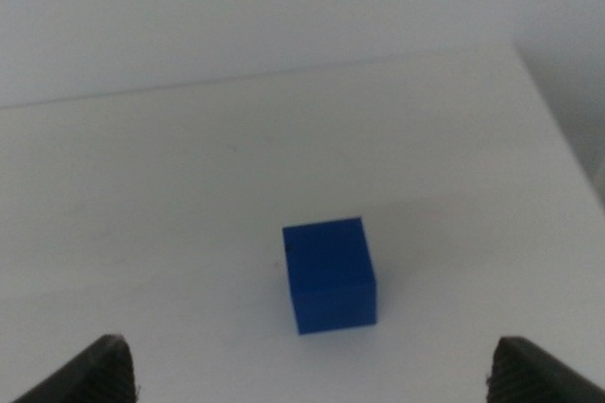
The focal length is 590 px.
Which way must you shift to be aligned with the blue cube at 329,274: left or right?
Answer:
My answer: right.
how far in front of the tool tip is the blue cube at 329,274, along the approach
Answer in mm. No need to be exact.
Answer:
210 millimetres ahead.
